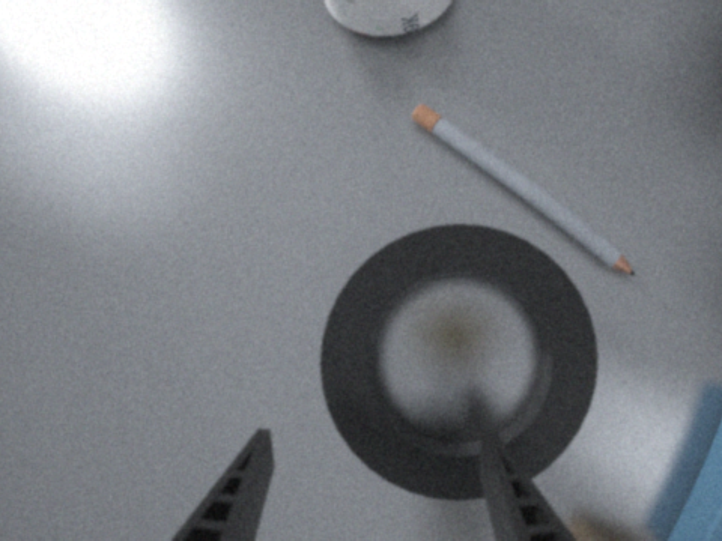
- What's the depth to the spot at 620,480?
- 19.5 cm
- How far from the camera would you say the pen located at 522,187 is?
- 21.2 cm
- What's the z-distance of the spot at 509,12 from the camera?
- 23.3 cm
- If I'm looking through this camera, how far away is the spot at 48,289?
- 26.5 cm
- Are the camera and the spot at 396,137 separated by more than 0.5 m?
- no
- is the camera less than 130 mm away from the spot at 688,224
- no
